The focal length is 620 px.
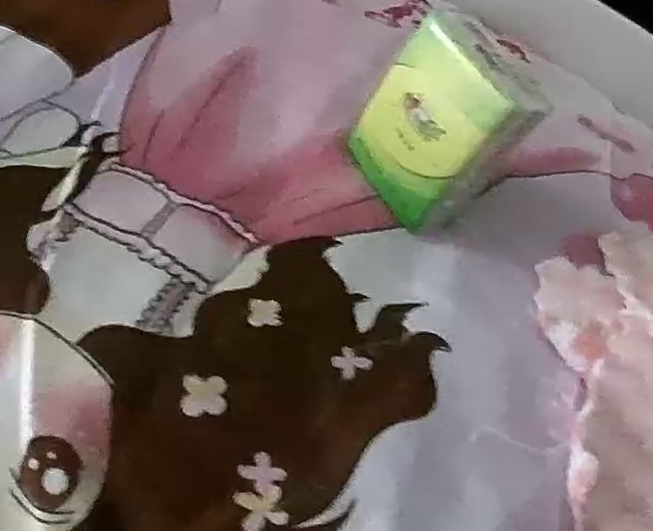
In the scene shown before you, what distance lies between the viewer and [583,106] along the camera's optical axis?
0.933 ft

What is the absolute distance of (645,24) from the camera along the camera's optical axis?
1.013 ft

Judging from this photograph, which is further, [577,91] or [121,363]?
[577,91]

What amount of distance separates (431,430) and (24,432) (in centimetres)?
11.2

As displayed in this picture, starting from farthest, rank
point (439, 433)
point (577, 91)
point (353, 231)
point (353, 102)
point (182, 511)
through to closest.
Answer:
point (577, 91)
point (353, 102)
point (353, 231)
point (439, 433)
point (182, 511)

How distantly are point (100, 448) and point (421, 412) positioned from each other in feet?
0.29

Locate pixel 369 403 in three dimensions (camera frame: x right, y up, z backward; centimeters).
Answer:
(1.2, -3.8, -16.8)

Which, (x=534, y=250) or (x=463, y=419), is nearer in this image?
(x=463, y=419)

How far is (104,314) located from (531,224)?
15.4 cm

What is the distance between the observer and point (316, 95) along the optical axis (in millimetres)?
242

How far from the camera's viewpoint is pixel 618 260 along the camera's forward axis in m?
0.21

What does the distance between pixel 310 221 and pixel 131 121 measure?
0.08 m

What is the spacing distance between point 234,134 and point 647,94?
228mm

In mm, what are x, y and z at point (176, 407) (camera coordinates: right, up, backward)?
(-40, -36, -157)

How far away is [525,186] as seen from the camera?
0.24 meters

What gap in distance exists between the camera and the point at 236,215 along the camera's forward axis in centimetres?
19.9

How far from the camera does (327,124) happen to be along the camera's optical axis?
0.23 metres

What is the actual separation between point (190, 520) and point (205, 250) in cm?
8.2

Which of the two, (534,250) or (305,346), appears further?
(534,250)

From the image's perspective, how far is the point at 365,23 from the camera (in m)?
0.28

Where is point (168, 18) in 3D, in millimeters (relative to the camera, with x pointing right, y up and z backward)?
(-71, 111, -253)

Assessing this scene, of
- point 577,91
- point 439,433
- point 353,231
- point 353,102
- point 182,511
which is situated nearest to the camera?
point 182,511

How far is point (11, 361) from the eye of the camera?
15.4 cm
